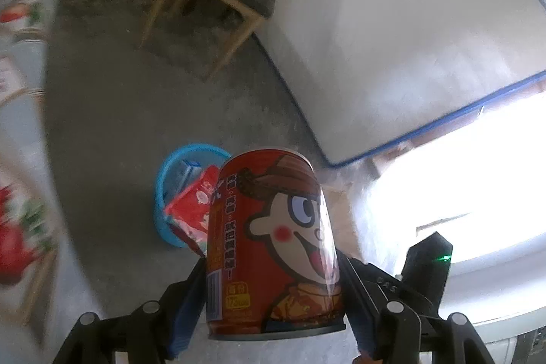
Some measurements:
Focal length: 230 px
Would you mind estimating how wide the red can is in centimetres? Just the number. 5.9
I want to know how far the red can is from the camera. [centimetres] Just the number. 9.2
